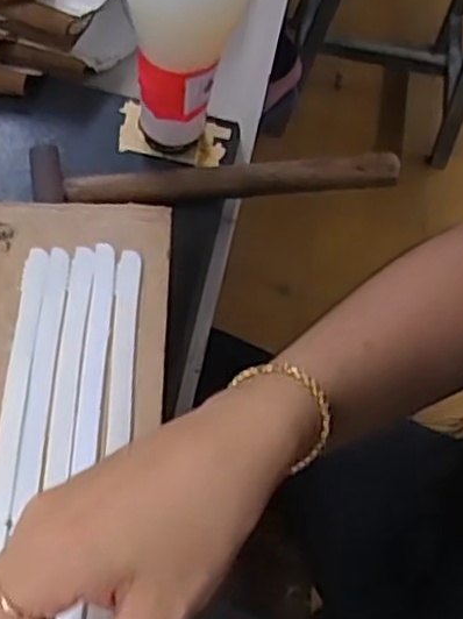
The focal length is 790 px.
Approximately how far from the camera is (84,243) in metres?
0.46

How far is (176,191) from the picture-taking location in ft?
1.73

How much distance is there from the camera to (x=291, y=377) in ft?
1.05

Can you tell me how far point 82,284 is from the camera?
44.6cm

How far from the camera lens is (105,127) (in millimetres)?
560

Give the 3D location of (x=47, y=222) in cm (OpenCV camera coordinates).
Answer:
(-11.0, -5.2, 46.4)

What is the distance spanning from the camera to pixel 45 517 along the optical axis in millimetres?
273

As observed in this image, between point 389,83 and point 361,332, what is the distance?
1278mm

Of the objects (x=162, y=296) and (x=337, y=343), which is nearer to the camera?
(x=337, y=343)

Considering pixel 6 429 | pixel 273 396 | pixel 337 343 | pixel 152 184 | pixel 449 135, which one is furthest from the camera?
pixel 449 135

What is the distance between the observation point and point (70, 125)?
562 millimetres

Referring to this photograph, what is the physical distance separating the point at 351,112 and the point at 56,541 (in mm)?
1361

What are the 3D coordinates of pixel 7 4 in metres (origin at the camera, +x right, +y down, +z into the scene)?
(-0.157, -0.215, 0.534)

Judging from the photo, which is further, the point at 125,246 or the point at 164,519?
the point at 125,246

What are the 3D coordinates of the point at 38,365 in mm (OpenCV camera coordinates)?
(-103, 30, 421)

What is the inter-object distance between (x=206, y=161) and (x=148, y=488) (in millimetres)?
329

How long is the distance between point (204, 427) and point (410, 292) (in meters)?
0.14

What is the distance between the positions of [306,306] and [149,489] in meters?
1.12

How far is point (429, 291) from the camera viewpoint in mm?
383

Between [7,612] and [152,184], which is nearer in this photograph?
[7,612]

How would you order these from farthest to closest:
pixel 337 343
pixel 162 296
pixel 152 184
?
pixel 152 184
pixel 162 296
pixel 337 343

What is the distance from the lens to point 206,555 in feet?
0.90

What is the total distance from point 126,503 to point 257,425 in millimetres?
56
